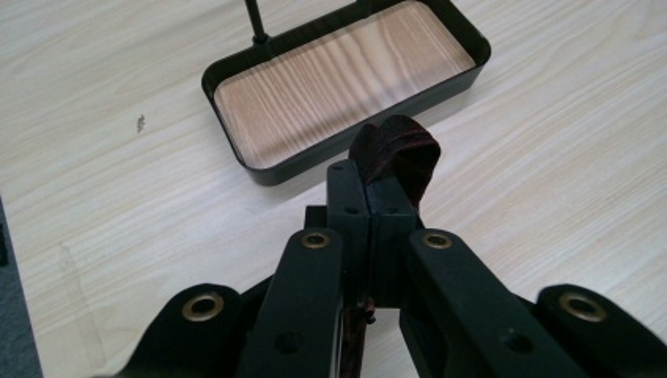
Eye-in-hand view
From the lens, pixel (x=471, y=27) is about 26 cm away.
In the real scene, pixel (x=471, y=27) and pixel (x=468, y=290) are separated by 26 cm, point to point.
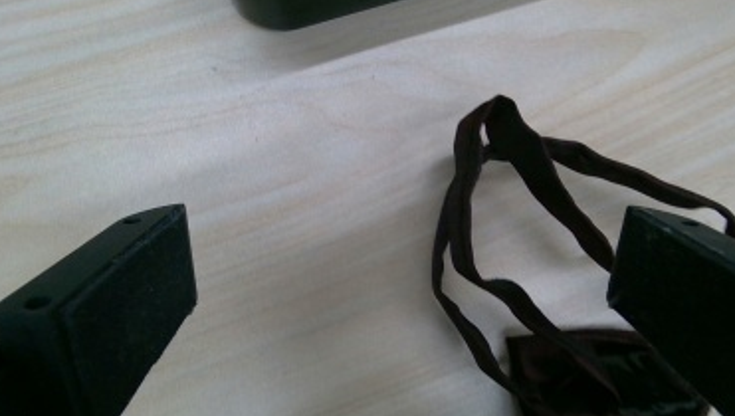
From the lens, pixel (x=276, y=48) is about 15 cm away.
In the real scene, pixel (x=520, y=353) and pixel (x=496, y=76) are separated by 9 cm, point to point.
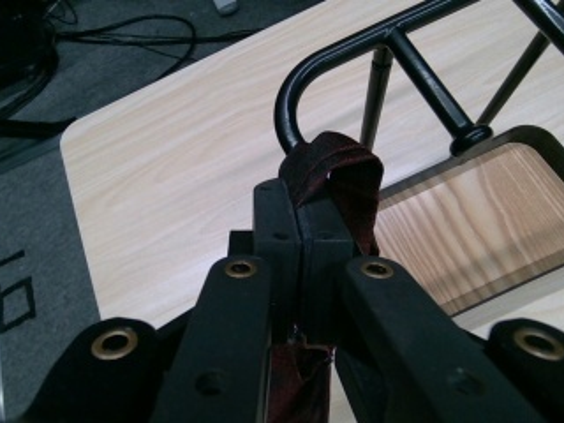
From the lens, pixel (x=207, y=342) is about 6 cm away.
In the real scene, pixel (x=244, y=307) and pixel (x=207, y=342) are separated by 1 cm, point to point.
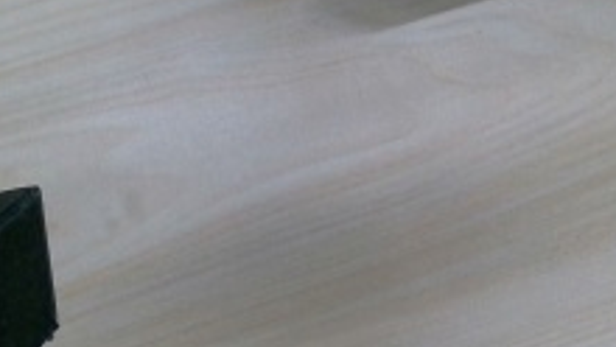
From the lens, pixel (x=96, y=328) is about 18 cm away.
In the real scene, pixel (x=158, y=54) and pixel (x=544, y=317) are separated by 14 cm, point to point.
